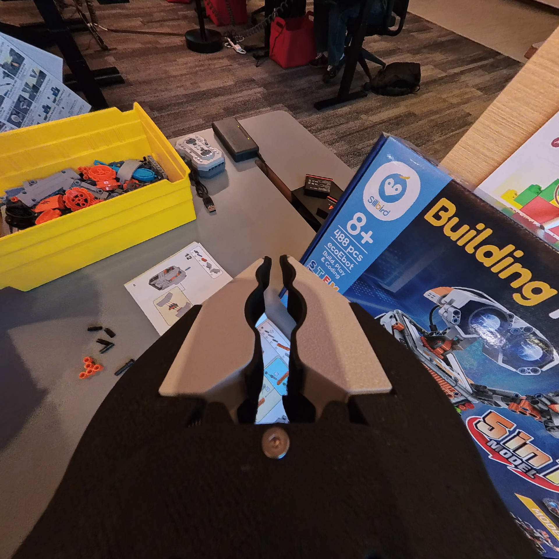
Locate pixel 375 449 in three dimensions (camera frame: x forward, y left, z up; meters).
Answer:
(0.049, -0.020, -0.036)

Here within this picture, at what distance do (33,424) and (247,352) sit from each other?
0.353m

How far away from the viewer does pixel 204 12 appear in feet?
9.133

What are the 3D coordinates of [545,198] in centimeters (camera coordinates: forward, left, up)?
(18.6, -21.1, 6.4)

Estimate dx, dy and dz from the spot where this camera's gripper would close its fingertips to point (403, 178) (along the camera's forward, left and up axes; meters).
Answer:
(0.032, -0.099, 0.067)

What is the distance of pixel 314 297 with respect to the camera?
10.0 centimetres

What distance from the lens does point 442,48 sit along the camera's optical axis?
2.891 metres

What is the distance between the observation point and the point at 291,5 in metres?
2.112

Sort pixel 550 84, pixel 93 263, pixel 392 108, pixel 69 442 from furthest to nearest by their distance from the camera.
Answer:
pixel 392 108
pixel 93 263
pixel 69 442
pixel 550 84

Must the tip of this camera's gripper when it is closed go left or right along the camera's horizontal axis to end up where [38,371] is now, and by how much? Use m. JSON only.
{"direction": "left", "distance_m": 0.295}

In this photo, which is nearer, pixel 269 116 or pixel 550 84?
pixel 550 84

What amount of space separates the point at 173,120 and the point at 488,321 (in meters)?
2.247

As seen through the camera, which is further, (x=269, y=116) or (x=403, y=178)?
(x=269, y=116)

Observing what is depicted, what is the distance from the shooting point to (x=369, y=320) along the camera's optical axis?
0.288ft

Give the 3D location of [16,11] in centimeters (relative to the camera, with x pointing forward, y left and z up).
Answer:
(218.2, 245.0, 249.6)

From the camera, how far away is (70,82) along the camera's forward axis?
1.709m

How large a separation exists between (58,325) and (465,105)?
329.7cm

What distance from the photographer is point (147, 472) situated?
46mm

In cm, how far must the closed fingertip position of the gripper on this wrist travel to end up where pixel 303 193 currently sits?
36.3

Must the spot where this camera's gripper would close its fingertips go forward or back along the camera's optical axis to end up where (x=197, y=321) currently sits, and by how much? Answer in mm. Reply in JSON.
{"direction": "back", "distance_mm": 66}

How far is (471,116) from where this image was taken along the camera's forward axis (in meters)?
2.127

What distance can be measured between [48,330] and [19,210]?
202 mm

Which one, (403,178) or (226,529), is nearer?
(226,529)

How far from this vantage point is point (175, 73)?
6.975 feet

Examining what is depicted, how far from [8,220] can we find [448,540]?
55.0 cm

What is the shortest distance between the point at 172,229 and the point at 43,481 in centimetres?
34.3

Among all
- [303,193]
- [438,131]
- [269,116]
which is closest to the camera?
[303,193]
